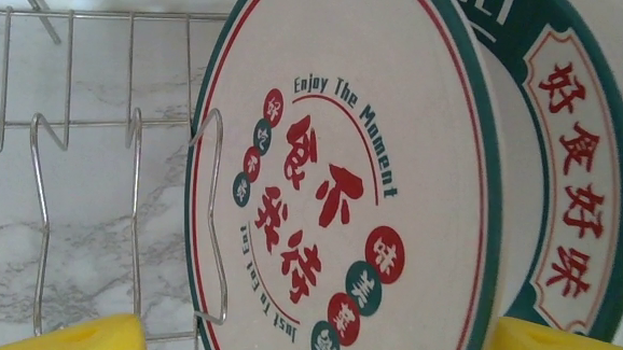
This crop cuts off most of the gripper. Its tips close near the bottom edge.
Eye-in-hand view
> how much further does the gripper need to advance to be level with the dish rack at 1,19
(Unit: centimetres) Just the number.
18.8
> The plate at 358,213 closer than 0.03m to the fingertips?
No
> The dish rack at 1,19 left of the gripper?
Yes
